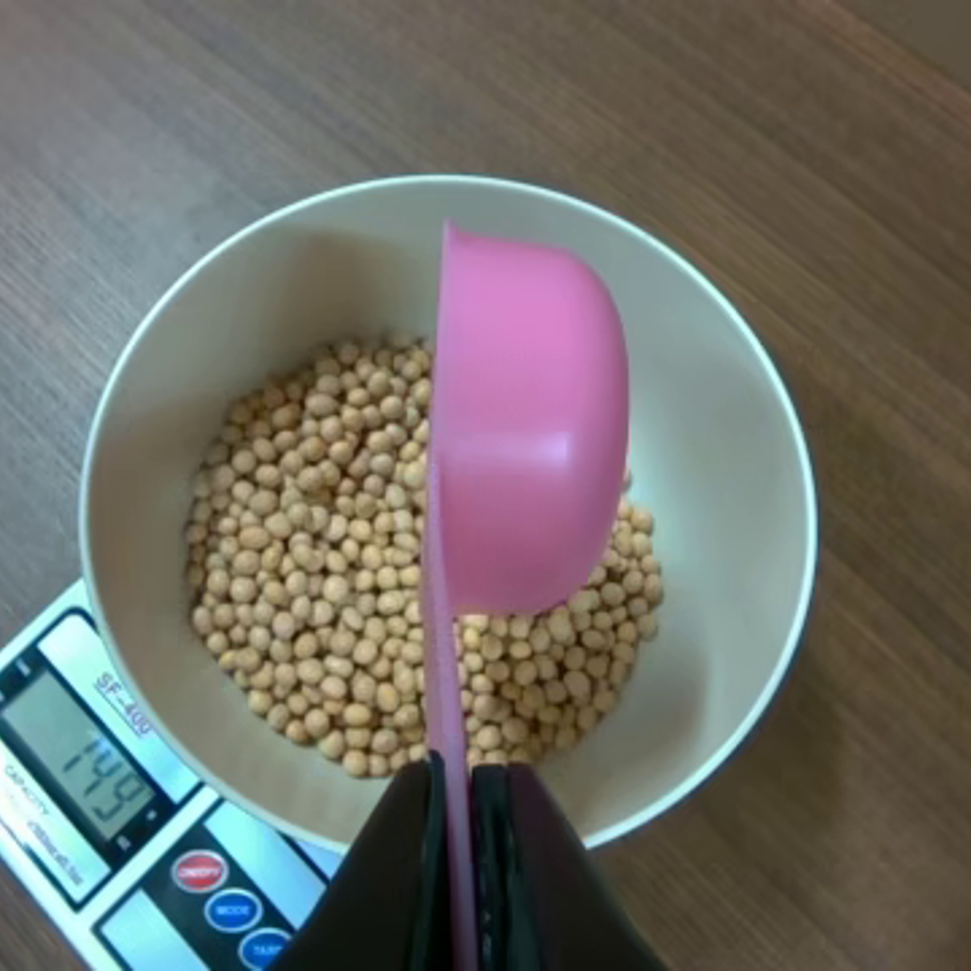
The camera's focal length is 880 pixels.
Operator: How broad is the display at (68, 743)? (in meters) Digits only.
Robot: 0.019
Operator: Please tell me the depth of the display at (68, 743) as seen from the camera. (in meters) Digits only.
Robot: 0.252
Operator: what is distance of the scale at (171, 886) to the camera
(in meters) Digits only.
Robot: 0.240
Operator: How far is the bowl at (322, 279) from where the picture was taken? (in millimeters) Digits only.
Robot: 240
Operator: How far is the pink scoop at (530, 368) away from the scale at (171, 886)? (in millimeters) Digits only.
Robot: 192
